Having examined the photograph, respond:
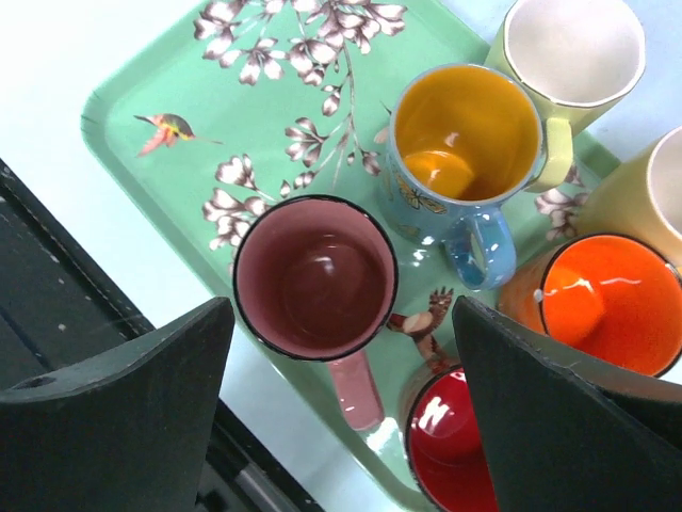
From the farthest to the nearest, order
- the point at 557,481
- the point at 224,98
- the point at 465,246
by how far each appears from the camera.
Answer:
the point at 224,98
the point at 465,246
the point at 557,481

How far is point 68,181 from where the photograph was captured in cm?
36.3

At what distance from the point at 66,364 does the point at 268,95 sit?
0.28m

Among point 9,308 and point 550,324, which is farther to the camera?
point 9,308

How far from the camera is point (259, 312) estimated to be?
236 millimetres

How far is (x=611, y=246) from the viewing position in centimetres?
25.8

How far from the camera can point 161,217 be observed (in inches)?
13.60

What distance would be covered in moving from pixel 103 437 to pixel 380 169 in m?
0.30

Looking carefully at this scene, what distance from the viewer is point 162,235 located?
0.33m

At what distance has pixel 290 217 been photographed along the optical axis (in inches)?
9.23

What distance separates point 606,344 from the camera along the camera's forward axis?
29.8cm

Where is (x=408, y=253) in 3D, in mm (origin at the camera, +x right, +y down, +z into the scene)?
(50, -4, 335)

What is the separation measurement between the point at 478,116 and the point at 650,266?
0.455ft

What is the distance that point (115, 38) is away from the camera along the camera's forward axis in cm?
38.5

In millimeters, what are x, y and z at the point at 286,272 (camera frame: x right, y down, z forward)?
(-45, 11, 317)

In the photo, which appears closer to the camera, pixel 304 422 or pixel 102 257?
pixel 304 422

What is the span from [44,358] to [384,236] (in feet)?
1.00

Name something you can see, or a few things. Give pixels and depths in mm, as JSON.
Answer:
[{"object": "green floral tray", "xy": [140, 96], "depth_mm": 370}]
